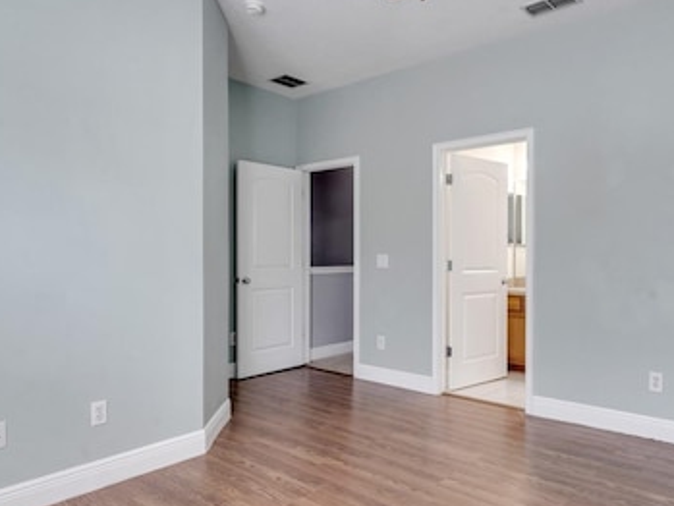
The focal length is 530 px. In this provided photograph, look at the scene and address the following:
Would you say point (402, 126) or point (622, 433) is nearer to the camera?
point (622, 433)

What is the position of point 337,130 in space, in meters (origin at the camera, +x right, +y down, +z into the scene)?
(0.03, -1.19, 5.18)

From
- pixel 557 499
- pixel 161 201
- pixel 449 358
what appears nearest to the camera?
pixel 557 499

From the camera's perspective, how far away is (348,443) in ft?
10.8

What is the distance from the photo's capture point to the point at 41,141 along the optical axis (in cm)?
263

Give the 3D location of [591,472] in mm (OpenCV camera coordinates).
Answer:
(1358, 1162, 2673)

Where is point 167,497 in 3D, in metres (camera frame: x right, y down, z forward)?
(-0.78, 1.16, 2.66)

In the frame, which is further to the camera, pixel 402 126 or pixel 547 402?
pixel 402 126

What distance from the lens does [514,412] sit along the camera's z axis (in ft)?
12.3

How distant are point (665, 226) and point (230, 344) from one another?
3.70 m

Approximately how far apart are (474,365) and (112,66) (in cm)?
343

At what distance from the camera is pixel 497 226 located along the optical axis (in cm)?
468

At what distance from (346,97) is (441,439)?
3244 millimetres

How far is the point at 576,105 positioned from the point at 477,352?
221cm

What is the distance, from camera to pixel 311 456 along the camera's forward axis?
121 inches

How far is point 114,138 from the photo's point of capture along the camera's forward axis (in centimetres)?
287

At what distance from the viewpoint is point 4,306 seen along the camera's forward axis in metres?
2.52

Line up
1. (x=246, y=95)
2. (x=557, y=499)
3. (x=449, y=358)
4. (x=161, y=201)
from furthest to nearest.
(x=246, y=95)
(x=449, y=358)
(x=161, y=201)
(x=557, y=499)

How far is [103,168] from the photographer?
9.28 ft

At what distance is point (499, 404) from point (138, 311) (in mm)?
2626

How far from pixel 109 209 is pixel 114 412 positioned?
1.03 metres

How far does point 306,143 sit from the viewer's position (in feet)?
18.0
